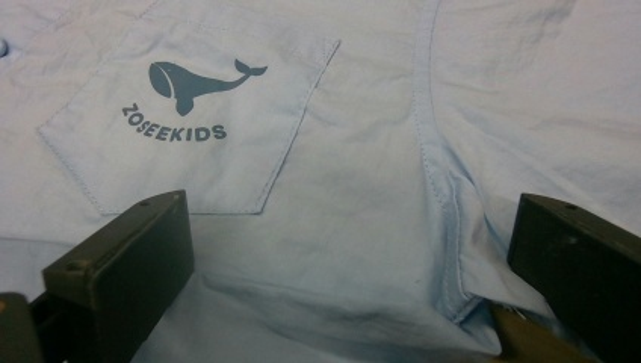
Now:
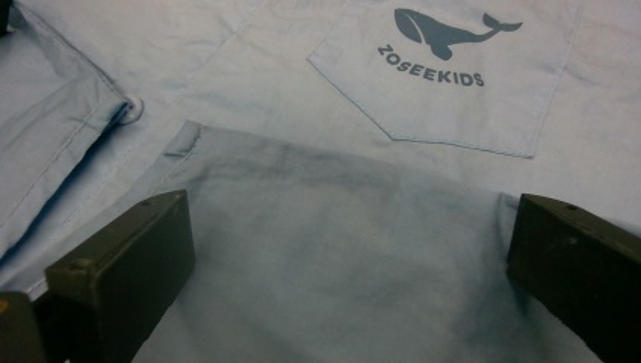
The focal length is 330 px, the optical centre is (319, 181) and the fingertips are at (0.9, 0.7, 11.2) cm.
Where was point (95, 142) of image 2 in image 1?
out of view
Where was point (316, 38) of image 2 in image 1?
[57, 105]
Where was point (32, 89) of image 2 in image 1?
out of view
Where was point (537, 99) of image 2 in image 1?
[277, 145]
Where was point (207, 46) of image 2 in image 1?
out of view
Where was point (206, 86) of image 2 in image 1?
out of view
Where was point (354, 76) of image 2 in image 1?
[87, 144]
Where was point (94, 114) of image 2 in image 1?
out of view
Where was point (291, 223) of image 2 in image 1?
out of view
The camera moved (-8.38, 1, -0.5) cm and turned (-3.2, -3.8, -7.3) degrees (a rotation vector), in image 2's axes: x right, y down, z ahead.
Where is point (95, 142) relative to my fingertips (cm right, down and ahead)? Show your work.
Same point in image 1: out of view, so can't triangulate
Depth by eye ≈ 11.2 cm
Right of the camera = (x − centre x) × depth / focal length = (95 − 319) × 11.2 / 330 = -7.6 cm
Down from the camera = (y − centre y) × depth / focal length = (142 − 181) × 11.2 / 330 = -1.3 cm
From the fingertips = (right, down, depth) − fingertips = (-7.6, -1.3, 11.2) − (0.9, 0.7, 11.2) = (-8.5, -2.0, 0.0) cm
Between the fingers? no
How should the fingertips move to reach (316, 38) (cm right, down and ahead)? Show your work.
Same point in image 1: (57, 105)
Lens distortion: small
Without the rotation = (57, 105) rotated by (3.2, 3.8, 7.3) degrees = (99, 59)
Parallax in x = 99 − 316 = -217 px
Pixels from centre = 99 − 319 = -220 px
Depth = (focal length × move right − pixels from centre × move ahead) / parallax = (330 × (-8.38) − (-220) × (-0.5)) / (-217) = (-2765.4 − 110) / (-217) = -2875.4 / (-217) = 13.3 cm
Right of the camera = (x − centre x) × depth / focal length = (316 − 319) × 13.3 / 330 = -0.1 cm
Down from the camera = (y − centre y) × depth / focal length = (38 − 181) × 13.3 / 330 = -5.8 cm
From the fingertips = (right, down, depth) − fingertips = (-0.1, -5.8, 13.3) − (0.9, 0.7, 11.2) = (-1.0, -6.5, 2.1) cm
Between the fingers? no
